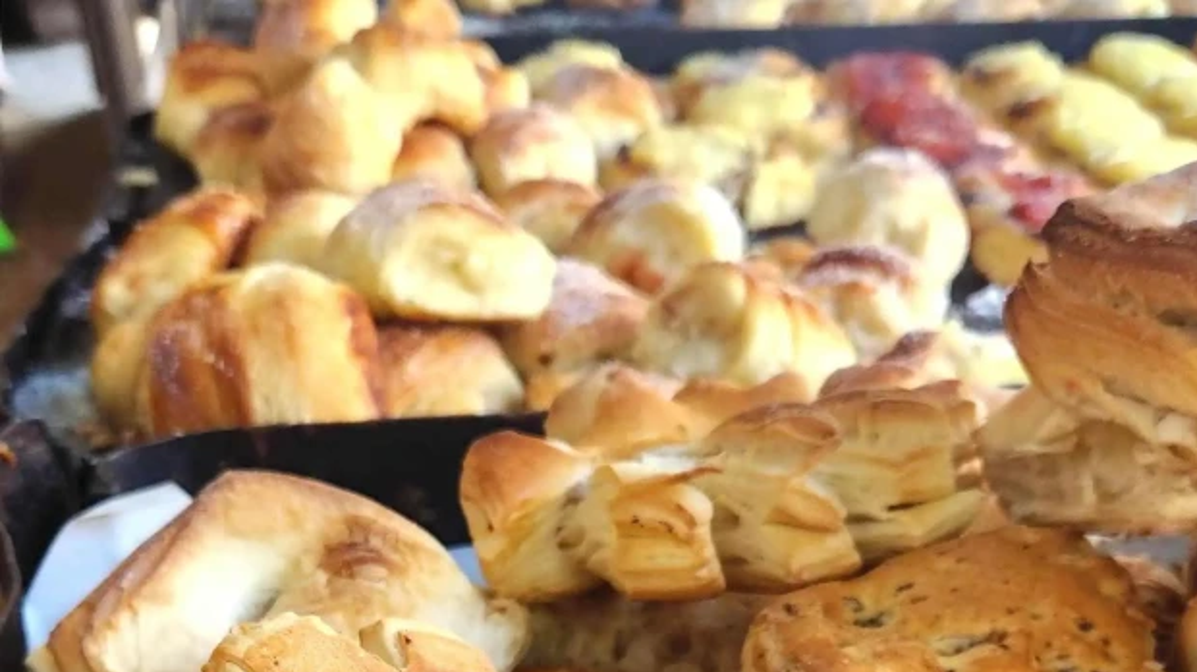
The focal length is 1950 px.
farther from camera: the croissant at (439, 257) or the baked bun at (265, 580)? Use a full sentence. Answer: Out of the croissant at (439, 257) and the baked bun at (265, 580), the one further from the camera is the croissant.
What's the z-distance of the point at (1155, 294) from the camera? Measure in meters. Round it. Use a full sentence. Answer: The point at (1155, 294) lies at roughly 0.37 meters from the camera.
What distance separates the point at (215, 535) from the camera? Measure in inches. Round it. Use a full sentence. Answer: From the viewpoint of this photo, the point at (215, 535) is 17 inches away.
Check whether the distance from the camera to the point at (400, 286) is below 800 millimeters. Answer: yes
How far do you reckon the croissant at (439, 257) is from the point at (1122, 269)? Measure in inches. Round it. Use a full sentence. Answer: Between the croissant at (439, 257) and the point at (1122, 269), the distance is 10 inches.
